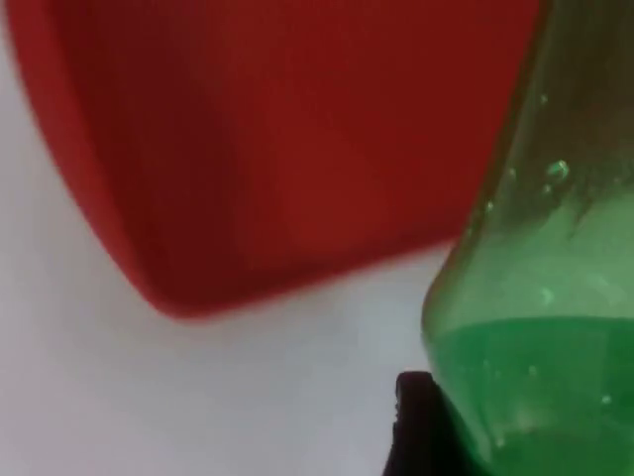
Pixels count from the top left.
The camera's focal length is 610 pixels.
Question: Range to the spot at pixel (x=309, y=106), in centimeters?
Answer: around 26.3 cm

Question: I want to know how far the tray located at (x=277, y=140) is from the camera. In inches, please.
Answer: around 10.4 in

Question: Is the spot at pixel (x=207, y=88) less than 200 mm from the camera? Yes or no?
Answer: no

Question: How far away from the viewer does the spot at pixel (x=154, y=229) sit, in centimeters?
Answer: around 26.1 cm

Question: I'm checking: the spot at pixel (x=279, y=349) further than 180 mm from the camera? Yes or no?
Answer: yes

